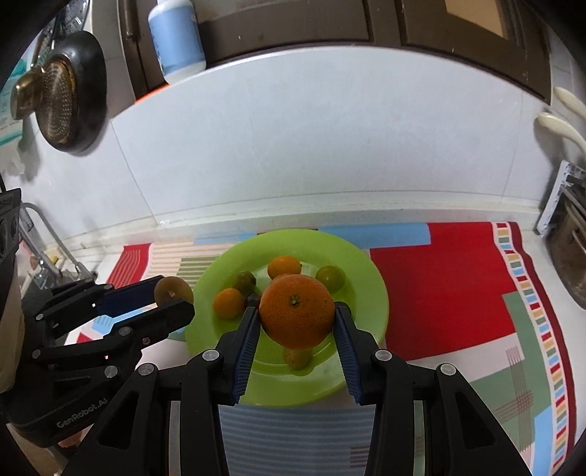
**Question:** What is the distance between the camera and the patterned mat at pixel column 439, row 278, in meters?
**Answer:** Around 0.232m.

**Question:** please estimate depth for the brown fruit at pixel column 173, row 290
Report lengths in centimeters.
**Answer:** I'd say 13.2cm.

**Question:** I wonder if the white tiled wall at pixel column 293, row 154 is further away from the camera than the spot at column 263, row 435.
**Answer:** Yes.

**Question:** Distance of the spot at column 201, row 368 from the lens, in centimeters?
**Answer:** Somewhere near 6.8cm.

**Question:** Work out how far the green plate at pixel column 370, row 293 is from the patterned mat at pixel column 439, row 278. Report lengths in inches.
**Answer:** The distance is about 3.9in.

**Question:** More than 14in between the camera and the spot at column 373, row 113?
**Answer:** No.

